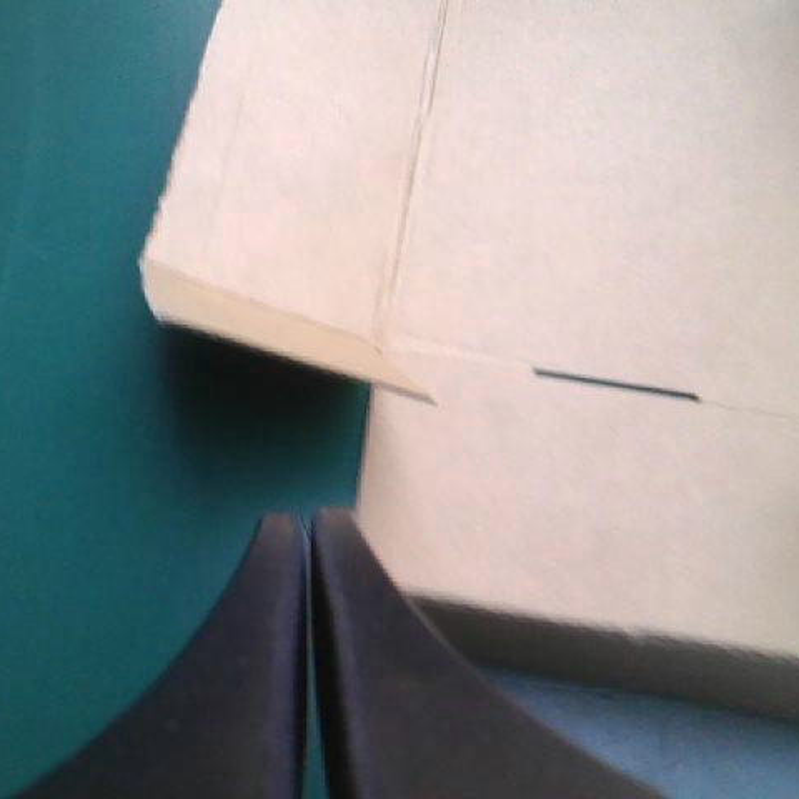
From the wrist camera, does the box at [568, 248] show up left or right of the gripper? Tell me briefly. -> Right, no doubt.
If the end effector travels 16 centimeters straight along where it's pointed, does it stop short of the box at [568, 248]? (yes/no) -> yes
